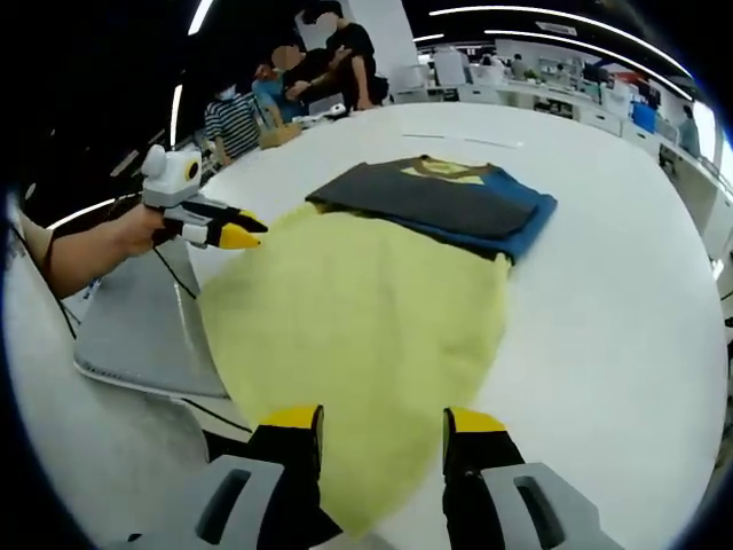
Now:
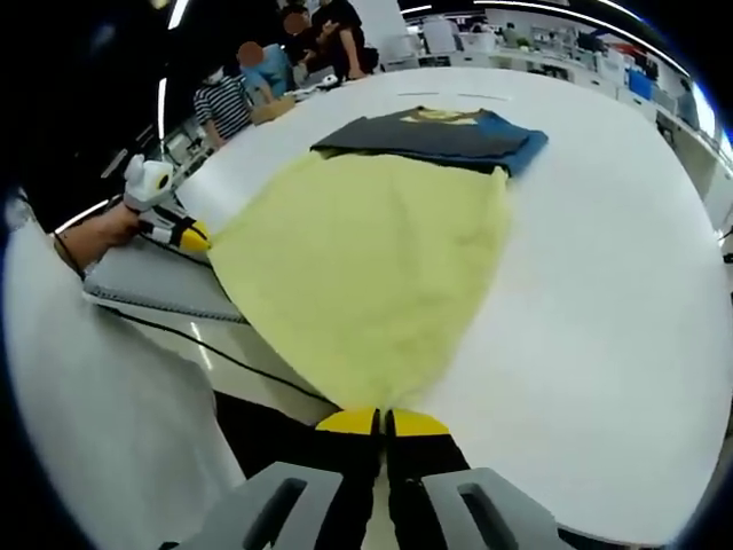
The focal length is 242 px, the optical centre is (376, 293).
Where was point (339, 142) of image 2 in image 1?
[336, 197]
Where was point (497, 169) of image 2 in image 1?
[500, 255]
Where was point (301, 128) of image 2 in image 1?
[303, 163]
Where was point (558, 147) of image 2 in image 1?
[567, 210]
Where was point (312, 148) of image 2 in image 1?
[307, 199]
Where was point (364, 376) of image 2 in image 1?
[340, 480]
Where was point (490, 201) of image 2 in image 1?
[488, 298]
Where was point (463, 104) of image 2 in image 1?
[469, 154]
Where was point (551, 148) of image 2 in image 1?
[560, 214]
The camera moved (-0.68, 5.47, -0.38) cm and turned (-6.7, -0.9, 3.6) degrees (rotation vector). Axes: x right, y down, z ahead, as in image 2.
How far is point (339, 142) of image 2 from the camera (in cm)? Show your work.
In image 1: (336, 197)
Lens distortion: too large to triangulate
Depth ≈ 31.3 cm
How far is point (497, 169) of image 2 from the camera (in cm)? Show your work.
In image 1: (500, 255)
Lens distortion: too large to triangulate
Depth ≈ 18.2 cm
